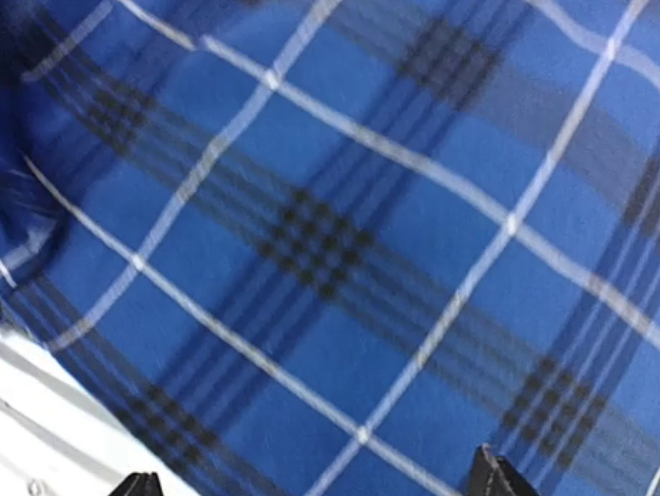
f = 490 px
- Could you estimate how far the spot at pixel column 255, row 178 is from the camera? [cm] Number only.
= 21.3
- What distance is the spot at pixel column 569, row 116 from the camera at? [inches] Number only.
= 7.9
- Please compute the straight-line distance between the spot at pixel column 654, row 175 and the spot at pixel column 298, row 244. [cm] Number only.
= 16.9
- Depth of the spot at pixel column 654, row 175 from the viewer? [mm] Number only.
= 195
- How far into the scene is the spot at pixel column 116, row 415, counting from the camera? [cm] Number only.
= 18.7
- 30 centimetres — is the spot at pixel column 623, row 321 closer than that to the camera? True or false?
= true
